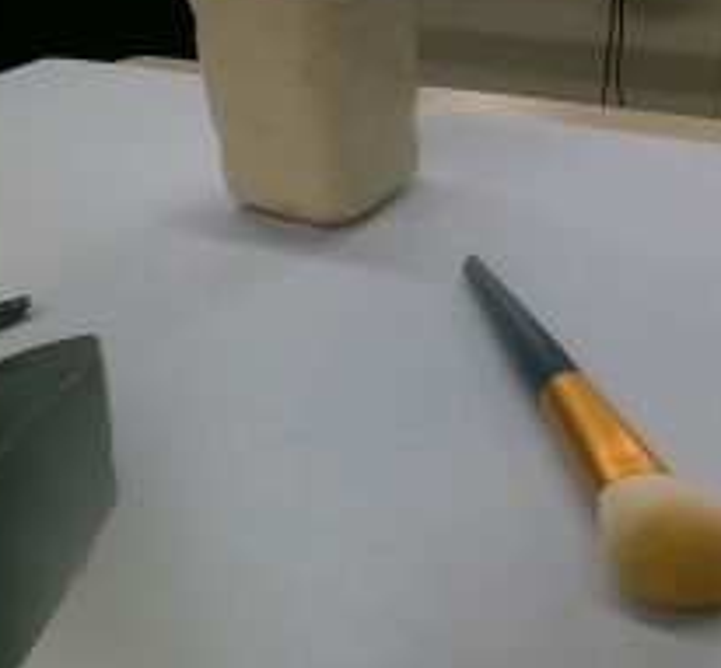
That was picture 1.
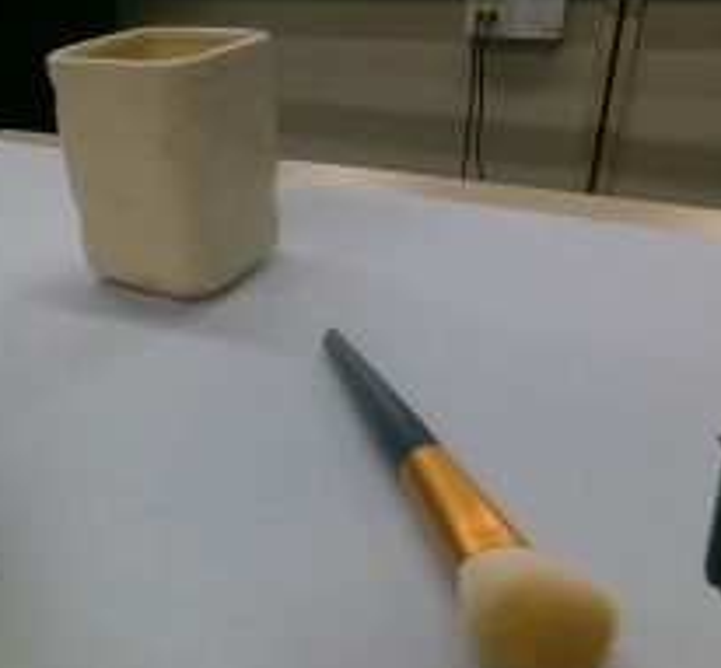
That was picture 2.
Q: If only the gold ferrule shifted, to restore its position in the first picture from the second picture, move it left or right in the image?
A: right
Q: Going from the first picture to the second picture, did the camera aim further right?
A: yes
